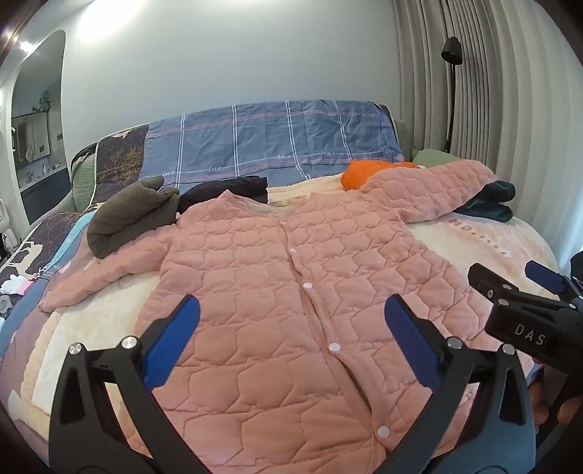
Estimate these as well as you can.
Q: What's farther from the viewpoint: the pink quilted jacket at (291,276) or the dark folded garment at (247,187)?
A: The dark folded garment.
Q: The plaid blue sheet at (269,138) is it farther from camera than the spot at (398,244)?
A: Yes.
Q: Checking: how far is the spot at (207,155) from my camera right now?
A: 107.3 cm.
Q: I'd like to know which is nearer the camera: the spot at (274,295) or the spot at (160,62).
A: The spot at (274,295).
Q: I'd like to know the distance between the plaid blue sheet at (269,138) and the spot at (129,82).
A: 113.2 cm.
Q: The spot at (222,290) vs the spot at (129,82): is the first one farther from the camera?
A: No.
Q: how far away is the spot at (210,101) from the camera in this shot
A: 116.1 cm.
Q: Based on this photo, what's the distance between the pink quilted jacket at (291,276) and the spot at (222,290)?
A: 9.6 cm.
